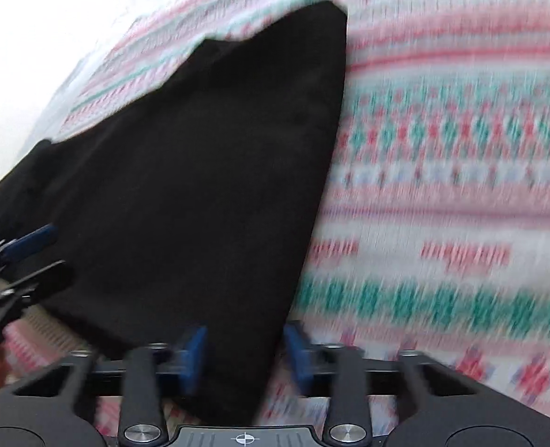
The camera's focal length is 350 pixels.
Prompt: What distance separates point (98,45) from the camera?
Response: 808 millimeters

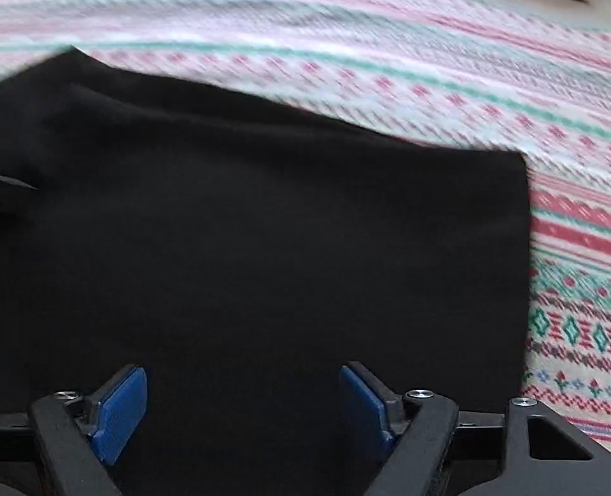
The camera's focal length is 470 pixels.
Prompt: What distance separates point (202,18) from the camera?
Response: 422 millimeters

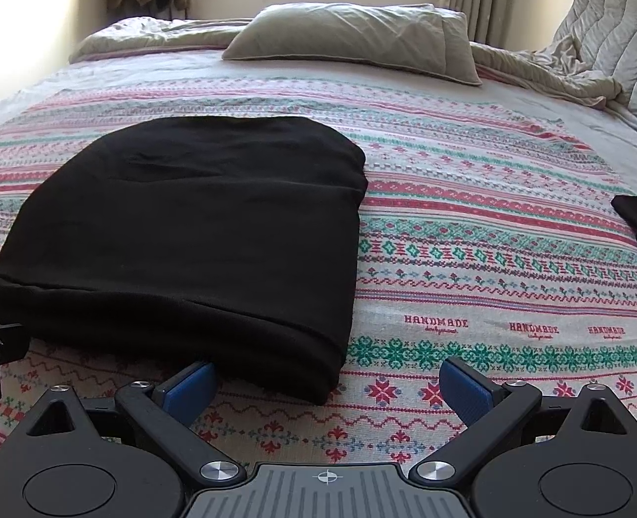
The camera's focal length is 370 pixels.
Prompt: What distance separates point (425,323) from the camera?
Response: 204 millimeters

